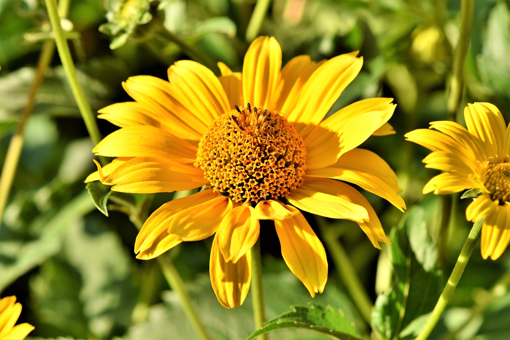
- What distance is the elongated petal located at column 153, row 176 from the camera at?
- Estimated at 7.0 inches.
- how wide would u say the green stem located at column 257, row 289 is
- It's about 0.1 inches across.
- For the flower disc floret located at column 252, row 156, is its width over 0.5 inches?
- yes
